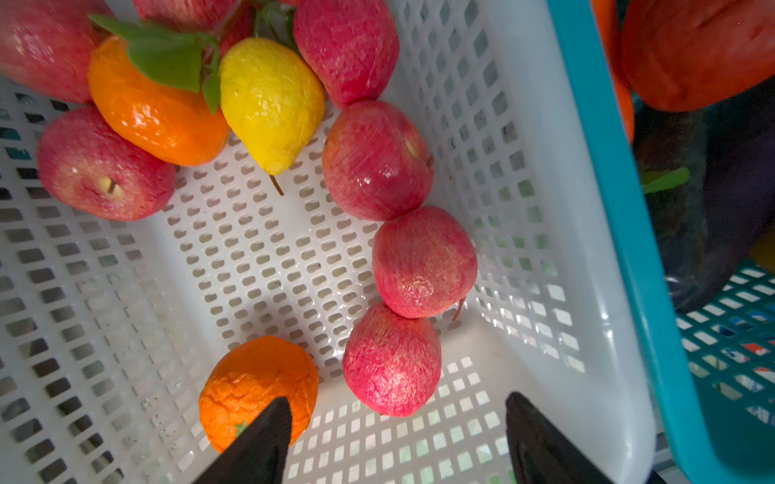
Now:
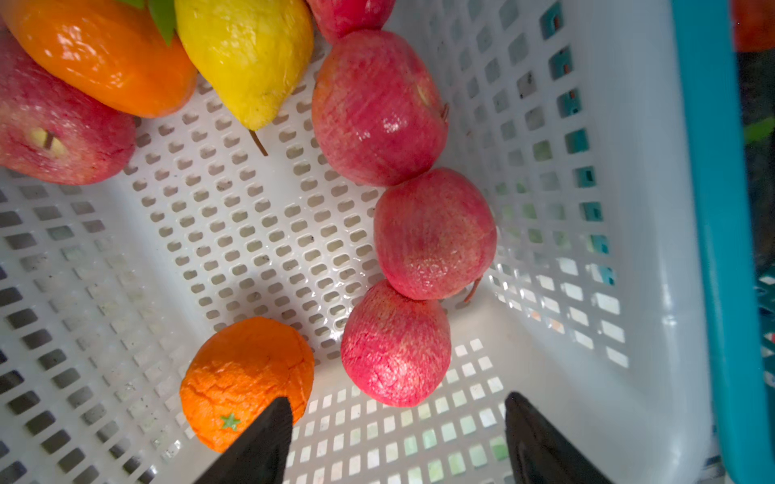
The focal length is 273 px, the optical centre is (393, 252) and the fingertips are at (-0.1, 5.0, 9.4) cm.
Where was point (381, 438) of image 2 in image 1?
[378, 449]
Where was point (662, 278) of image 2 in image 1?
[596, 293]
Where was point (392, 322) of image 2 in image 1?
[387, 337]
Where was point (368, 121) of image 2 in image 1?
[367, 171]
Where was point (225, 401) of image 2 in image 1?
[239, 409]
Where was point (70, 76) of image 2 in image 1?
[136, 138]
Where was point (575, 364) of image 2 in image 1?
[547, 373]
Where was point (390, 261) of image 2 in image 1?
[385, 284]
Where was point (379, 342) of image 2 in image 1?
[376, 354]
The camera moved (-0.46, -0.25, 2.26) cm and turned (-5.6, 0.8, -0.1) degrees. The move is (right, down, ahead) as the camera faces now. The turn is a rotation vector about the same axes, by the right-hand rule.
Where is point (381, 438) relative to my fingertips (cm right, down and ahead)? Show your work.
Same point in image 1: (378, 449)
Lens distortion: small
Corrected for the turn = (378, 449) rotated by (5.6, -0.8, 0.1) degrees = (375, 411)
Shift in y = 411 - 438 = -27 px
Pixels from centre = 411 - 252 = 159 px
Depth = (focal length × move down - pixels from centre × move ahead) / shift = (273 × (-0.25) - 159 × 2.26) / (-27) = (-68.25 - 359.34) / (-27) = -427.59 / (-27) = 15.8 cm
Right of the camera ≈ -0.7 cm
Down from the camera ≈ 10.1 cm
From the fingertips = (right, down, depth) - fingertips = (-0.7, 10.1, 15.8) - (-0.1, 5.0, 9.4) = (-0.6, 5.1, 6.4) cm
Would the fingertips close on that exact spot? no
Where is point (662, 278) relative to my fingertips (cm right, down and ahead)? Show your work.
Same point in image 1: (596, 293)
Lens distortion: small
Corrected for the turn = (596, 293) rotated by (5.6, -0.8, 0.1) degrees = (588, 266)
Shift in x = 588 - 662 = -74 px
Pixels from centre = 588 - 393 = 195 px
Depth = (focal length × move right - pixels from centre × move ahead) / shift = (273 × (-0.46) - 195 × 2.26) / (-74) = (-125.58 - 440.7) / (-74) = -566.28 / (-74) = 7.7 cm
Right of the camera = (x - centre x) × depth / focal length = (662 - 393) × 7.7 / 273 = 7.6 cm
Down from the camera = (y - centre y) × depth / focal length = (278 - 252) × 7.7 / 273 = 0.7 cm
From the fingertips = (right, down, depth) - fingertips = (7.6, 0.7, 7.7) - (-0.1, 5.0, 9.4) = (7.7, -4.3, -1.7) cm
Would the fingertips close on that exact spot? no
